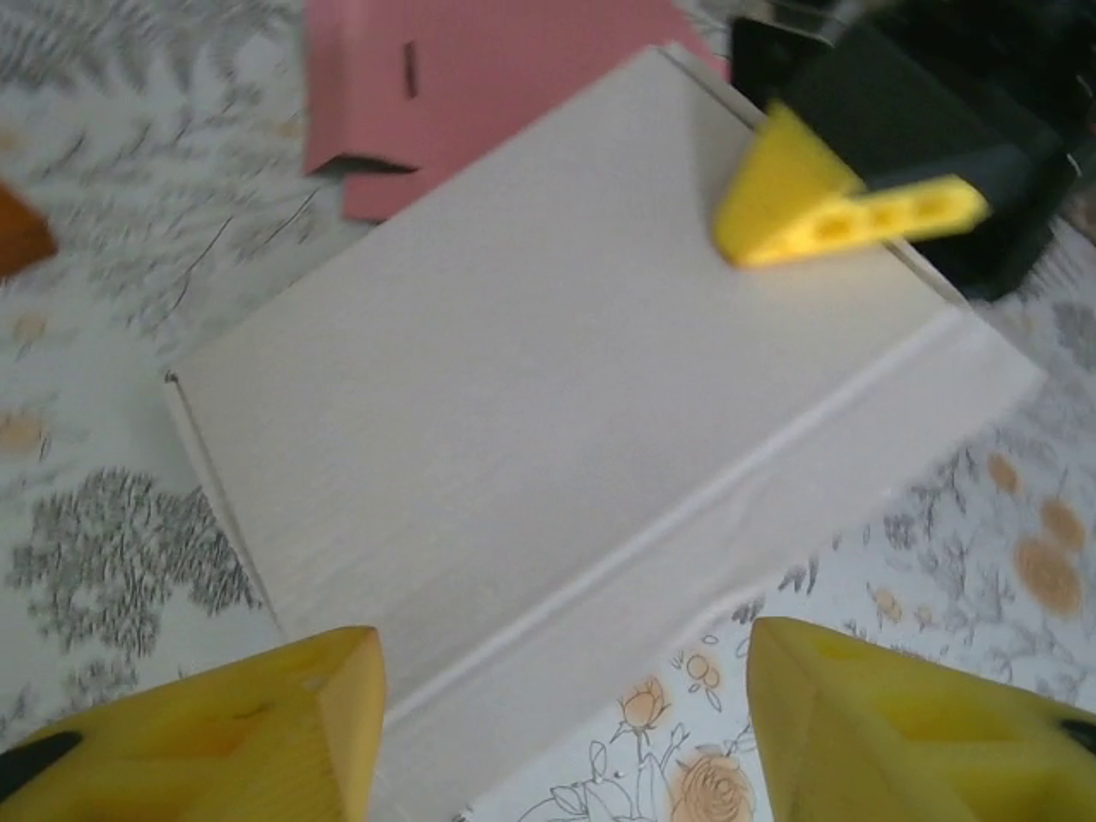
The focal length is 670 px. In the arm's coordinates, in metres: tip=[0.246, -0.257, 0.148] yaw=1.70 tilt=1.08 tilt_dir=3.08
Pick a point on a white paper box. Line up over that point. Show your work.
White paper box: pixel (526, 435)
Where the gripper would land: (470, 728)
Error right in the image: about 0.008 m
Error up in the image: about 0.067 m
Image right, in the arm's axes = (cos(yaw), sin(yaw)) = (cos(1.70), sin(1.70)) = (-0.129, 0.992)
Image up, in the arm's axes = (-sin(yaw), cos(yaw)) = (-0.992, -0.129)
Move = error right * image right + error up * image up = 0.008 * (-0.129, 0.992) + 0.067 * (-0.992, -0.129) = (-0.067, -0.001) m
Target = tip + move = (0.246, -0.257) + (-0.067, -0.001) = (0.179, -0.258) m
Length of the move = sqrt((-0.067)^2 + (-0.001)^2) = 0.067 m
Lined up before the move (within 0.02 m)? 0.067 >= 0.02, so no
